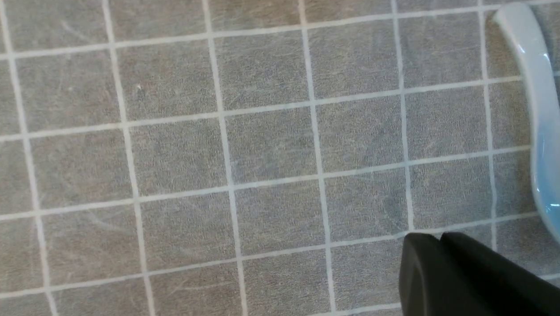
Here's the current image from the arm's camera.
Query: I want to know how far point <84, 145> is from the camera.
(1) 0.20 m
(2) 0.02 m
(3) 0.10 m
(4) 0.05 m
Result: 1
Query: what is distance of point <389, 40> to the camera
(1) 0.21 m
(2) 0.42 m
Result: 1
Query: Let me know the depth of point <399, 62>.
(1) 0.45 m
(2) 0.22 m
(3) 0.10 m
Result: 2
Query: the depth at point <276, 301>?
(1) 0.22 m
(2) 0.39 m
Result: 1
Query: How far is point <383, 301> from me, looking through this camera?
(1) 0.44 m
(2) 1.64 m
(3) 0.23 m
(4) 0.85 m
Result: 3
